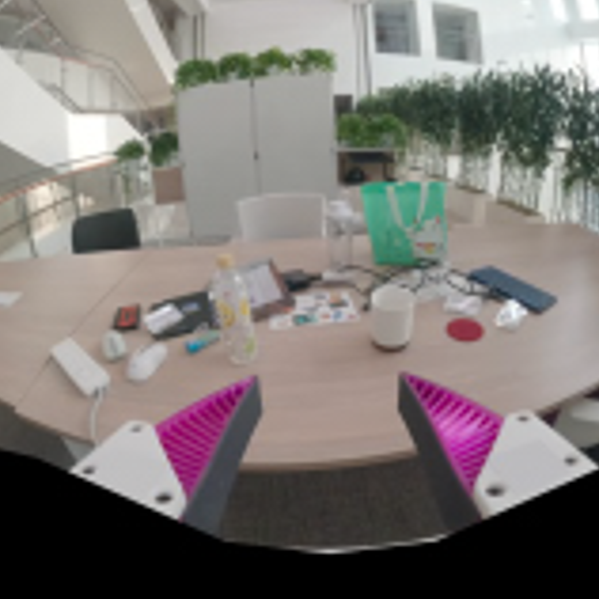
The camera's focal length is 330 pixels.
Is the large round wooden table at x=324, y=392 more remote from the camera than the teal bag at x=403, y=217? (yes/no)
No.
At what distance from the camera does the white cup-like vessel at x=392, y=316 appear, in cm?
Approx. 60.9 cm.
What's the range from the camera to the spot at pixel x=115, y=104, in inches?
Approx. 184.3 in.
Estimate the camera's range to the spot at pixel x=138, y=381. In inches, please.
Approx. 23.7 in.
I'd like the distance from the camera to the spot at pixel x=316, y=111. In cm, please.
Approx. 283.4 cm.
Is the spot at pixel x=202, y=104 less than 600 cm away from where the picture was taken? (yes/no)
Yes.
